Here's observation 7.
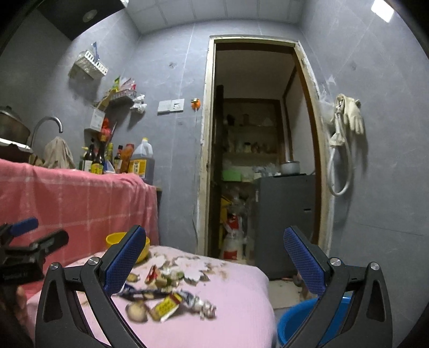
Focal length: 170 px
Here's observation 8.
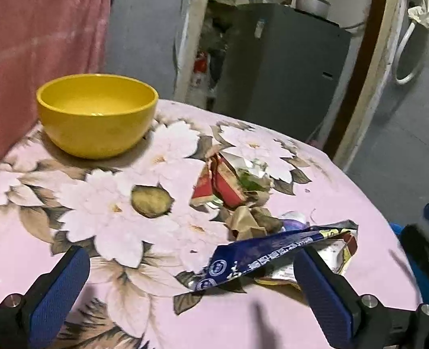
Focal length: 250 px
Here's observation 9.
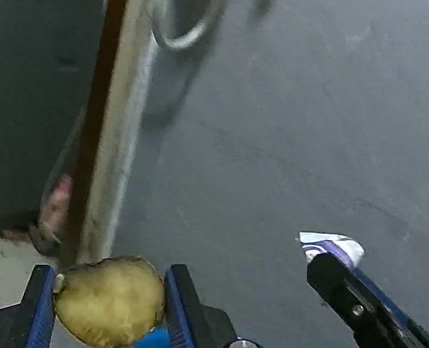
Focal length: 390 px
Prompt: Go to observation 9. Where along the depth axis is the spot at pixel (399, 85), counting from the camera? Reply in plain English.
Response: 58 cm or so.

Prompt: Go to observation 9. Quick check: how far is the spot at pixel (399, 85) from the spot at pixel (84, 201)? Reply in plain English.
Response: It's about 75 cm.

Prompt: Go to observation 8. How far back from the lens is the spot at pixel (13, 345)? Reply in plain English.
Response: It's 4 cm away.

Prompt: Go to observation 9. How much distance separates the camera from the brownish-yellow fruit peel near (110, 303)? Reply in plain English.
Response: Approximately 10 cm.

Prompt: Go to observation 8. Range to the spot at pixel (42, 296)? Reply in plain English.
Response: Maybe 6 cm.

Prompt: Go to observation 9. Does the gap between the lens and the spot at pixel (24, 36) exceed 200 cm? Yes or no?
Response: No

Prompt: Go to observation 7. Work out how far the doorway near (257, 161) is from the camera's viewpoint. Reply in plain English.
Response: Maybe 213 cm.

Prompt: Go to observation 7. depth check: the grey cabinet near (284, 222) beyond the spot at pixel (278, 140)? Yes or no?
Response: No

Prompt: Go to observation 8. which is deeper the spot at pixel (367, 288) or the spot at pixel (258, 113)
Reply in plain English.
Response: That would be the spot at pixel (258, 113).

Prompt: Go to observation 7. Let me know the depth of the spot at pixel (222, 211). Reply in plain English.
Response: 171 cm.

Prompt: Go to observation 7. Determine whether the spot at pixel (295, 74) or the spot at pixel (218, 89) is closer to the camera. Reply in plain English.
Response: Should be the spot at pixel (295, 74).

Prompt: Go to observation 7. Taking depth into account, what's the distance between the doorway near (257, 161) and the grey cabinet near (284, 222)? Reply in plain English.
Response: They're about 116 cm apart.

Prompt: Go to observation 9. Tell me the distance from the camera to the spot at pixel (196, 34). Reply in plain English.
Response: The depth is 77 cm.

